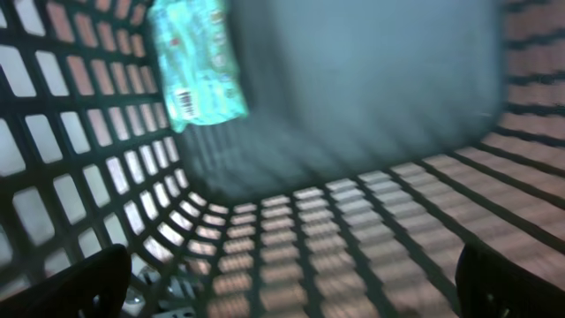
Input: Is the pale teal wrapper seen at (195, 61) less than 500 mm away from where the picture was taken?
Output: Yes
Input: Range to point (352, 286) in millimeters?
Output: About 171 mm from the camera.
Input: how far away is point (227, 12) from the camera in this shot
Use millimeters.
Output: Estimated at 286 mm.
